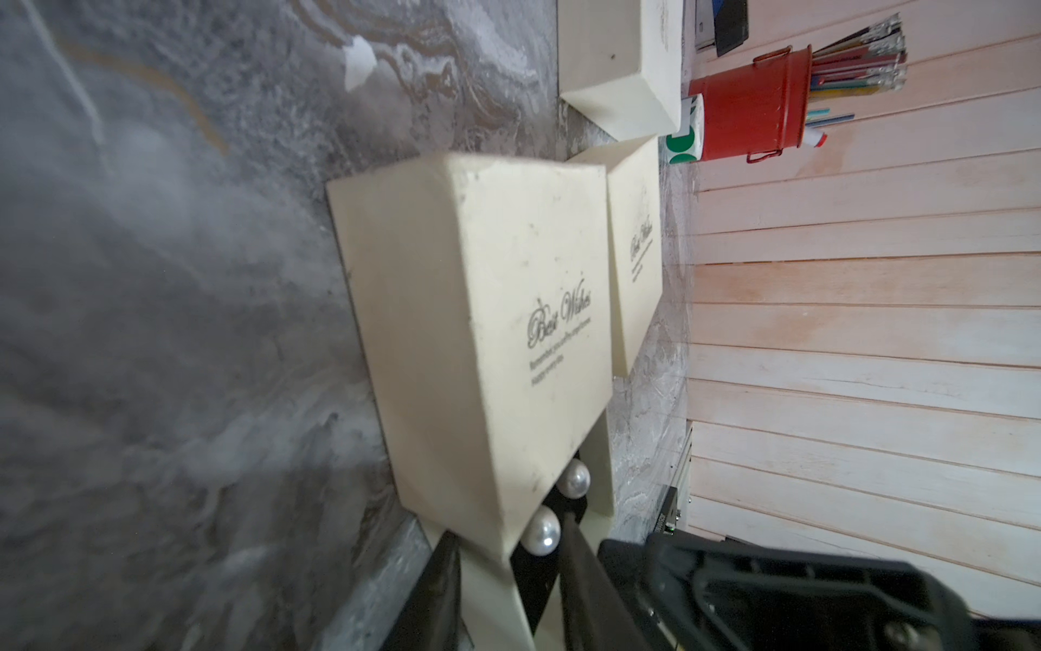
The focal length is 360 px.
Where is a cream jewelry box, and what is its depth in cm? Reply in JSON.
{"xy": [480, 338], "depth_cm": 6.8}
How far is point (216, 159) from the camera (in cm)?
6.2
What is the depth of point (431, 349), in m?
0.074
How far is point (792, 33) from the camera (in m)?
0.535
